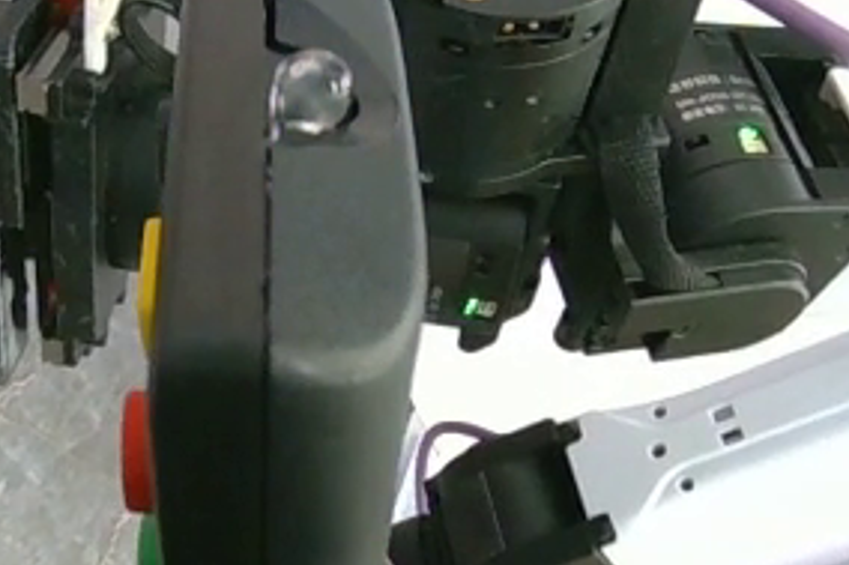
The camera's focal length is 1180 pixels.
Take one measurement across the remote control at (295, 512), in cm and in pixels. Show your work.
Actual span ~ 1.3 cm
Edge pixels: (156, 502), (388, 520)
Span in the image = sqrt((388 - 156)**2 + (520 - 502)**2) = 233 px
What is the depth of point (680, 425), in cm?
48.8
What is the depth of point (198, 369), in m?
0.056
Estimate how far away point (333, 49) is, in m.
0.069
